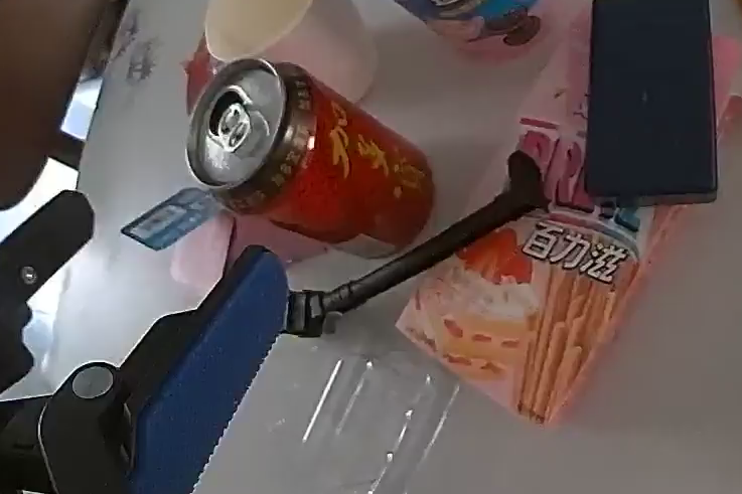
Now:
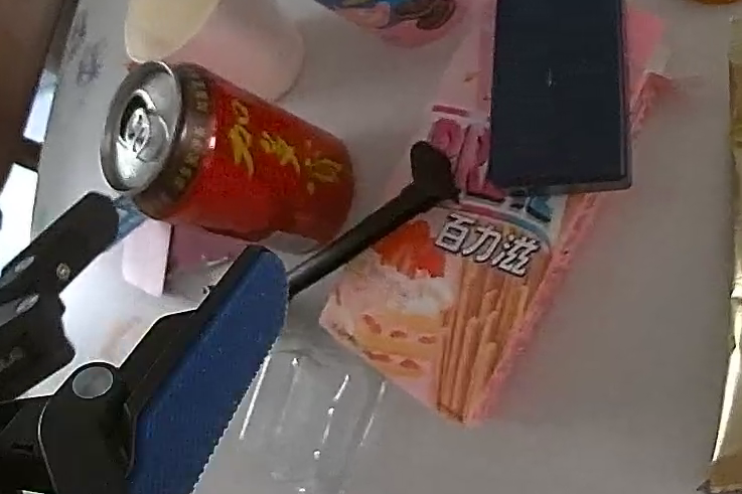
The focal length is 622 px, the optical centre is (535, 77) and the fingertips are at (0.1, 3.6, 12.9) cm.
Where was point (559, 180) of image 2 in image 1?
[650, 192]
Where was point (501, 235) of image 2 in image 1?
[590, 244]
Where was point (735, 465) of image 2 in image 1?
out of view
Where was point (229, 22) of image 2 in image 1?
[316, 27]
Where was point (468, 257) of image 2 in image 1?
[556, 264]
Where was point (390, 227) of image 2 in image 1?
[477, 234]
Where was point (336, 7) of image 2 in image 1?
[429, 18]
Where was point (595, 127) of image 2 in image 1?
[687, 143]
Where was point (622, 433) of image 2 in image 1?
[695, 436]
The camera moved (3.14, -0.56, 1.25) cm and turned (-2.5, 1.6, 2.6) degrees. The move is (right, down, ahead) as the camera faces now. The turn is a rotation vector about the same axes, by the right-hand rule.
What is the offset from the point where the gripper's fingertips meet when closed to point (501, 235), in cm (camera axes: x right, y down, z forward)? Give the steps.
In image 1: (590, 244)
Lens distortion: small
With the camera's turn undone = (590, 244) rotated by (2.5, -1.6, -2.6) degrees = (579, 213)
Parallax in x = 579 - 501 = 78 px
Pixels from centre = 579 - 535 = 44 px
Depth = (focal length × move right - pixels from centre × move ahead) / parallax = (622 × 3.14 - 44 × 1.25) / 78 = (1953.08 - 55) / 78 = 1898.08 / 78 = 24.3 cm
Right of the camera ≈ -1.4 cm
Down from the camera ≈ 6.4 cm
Offset = (right, down, depth) - fingertips = (-1.4, 6.4, 24.3) - (0.1, 3.6, 12.9) = (-1.5, 2.8, 11.4) cm
Between the fingers? no
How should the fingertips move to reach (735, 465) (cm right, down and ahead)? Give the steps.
In image 1: out of view, so can't triangulate
Depth by eye ≈ 18.9 cm
Right of the camera ≈ 7.4 cm
Down from the camera ≈ 14.4 cm
Offset = (right, down, depth) - fingertips = (7.4, 14.4, 18.9) - (0.1, 3.6, 12.9) = (7.3, 10.8, 6.0) cm
Between the fingers? no
